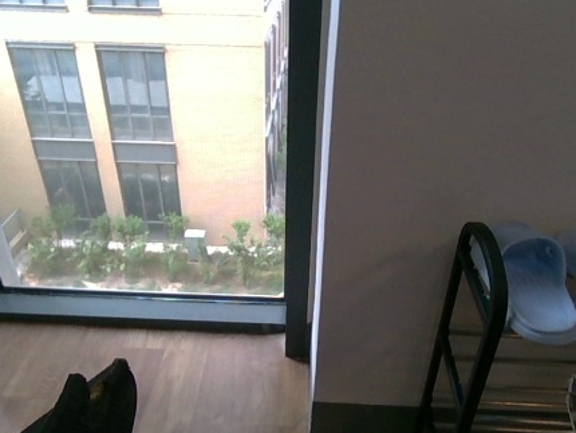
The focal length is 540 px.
depth check: pixel <149, 417> vs pixel <78, 225>, which is farther
Pixel <78, 225>
what's the real distance pixel <160, 389> to pixel <149, 417>
(in centimeters)
8.0 cm
Say the depth of pixel <145, 428>. (in centimeters)
102.4 cm
Distance of pixel <145, 428> relative to pixel <501, 310>? (in centimeters)
76.7 cm
In this picture, how far from the camera is pixel <298, 150>? (in centimeters)
93.7 cm
